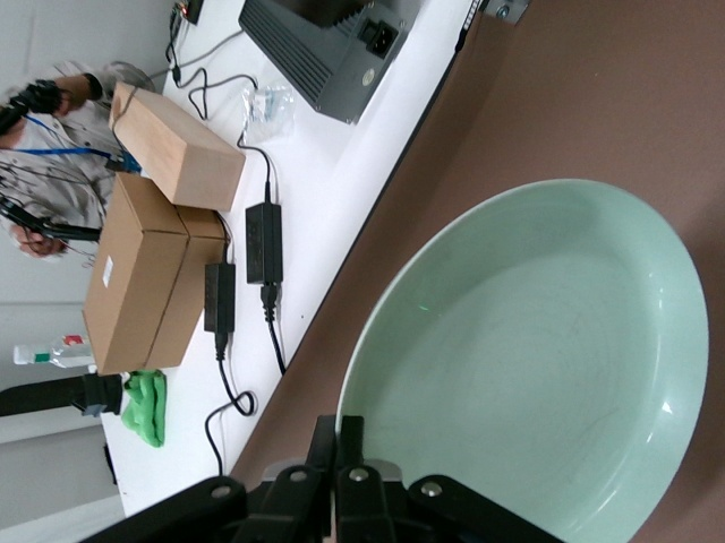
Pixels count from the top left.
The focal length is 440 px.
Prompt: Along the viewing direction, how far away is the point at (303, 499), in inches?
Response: about 4.2 inches

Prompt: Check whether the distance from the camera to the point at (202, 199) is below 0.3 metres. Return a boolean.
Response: false

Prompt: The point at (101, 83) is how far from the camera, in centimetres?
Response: about 128.7 centimetres

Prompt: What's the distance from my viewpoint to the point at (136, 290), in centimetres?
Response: about 64.4 centimetres

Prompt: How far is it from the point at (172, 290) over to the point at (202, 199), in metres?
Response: about 0.149 metres

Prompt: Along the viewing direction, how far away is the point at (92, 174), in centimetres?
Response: about 132.5 centimetres

